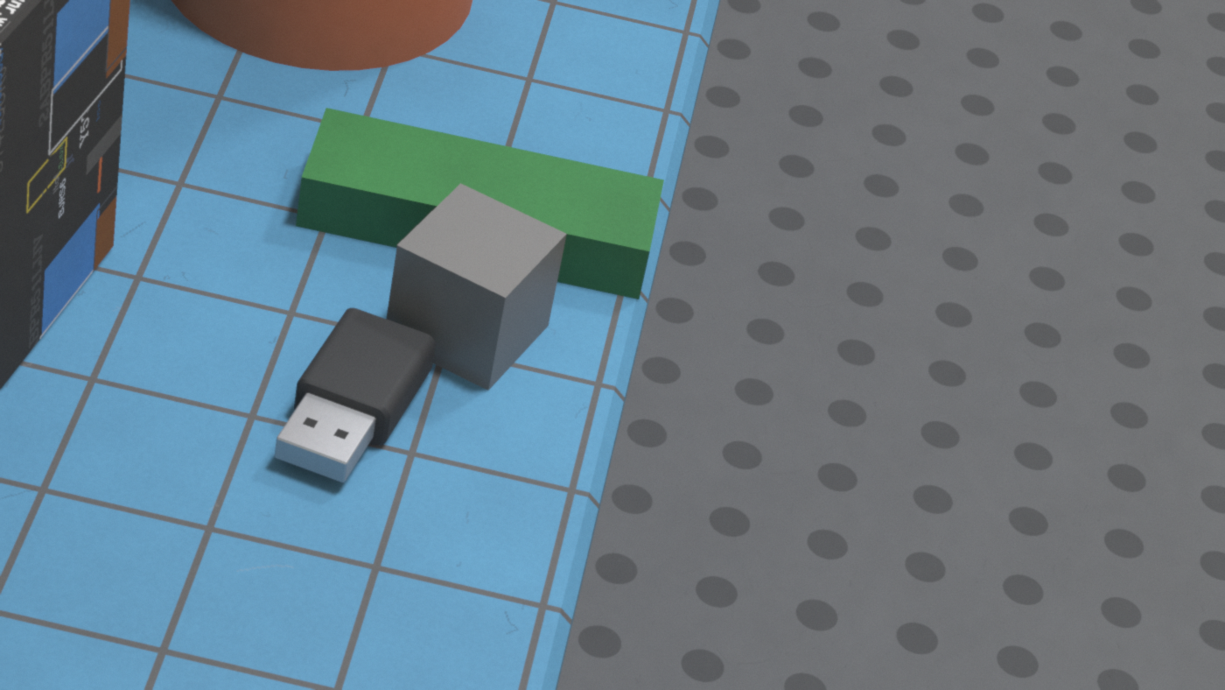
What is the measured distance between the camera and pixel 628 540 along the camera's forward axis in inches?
65.26

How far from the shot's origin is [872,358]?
180.7 centimetres

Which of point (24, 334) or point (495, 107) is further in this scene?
point (495, 107)

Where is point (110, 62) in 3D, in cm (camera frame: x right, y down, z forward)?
(-7.9, -4.4, 46.8)

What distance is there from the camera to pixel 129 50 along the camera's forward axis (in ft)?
1.779

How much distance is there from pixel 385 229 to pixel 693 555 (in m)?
1.157

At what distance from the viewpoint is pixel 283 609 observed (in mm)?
447

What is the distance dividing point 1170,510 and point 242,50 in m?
1.274

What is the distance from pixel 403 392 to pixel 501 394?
0.069 feet

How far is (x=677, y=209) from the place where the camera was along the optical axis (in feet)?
6.181

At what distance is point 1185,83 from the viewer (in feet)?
6.829

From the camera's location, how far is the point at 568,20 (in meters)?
0.571

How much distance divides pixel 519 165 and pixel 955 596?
1.180 metres

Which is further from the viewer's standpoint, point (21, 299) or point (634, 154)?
point (634, 154)

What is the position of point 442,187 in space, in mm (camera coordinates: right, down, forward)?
(-29, -27, 510)

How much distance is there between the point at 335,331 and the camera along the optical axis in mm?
482

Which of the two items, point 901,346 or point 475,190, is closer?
point 475,190
